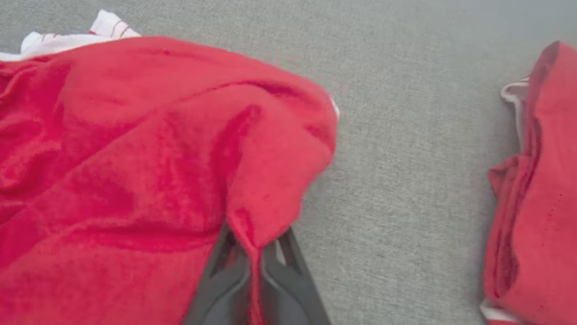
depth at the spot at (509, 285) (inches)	6
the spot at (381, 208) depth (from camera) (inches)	7
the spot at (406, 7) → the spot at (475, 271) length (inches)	8
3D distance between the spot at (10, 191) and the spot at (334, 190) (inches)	5
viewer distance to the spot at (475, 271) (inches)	6
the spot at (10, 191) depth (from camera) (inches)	5
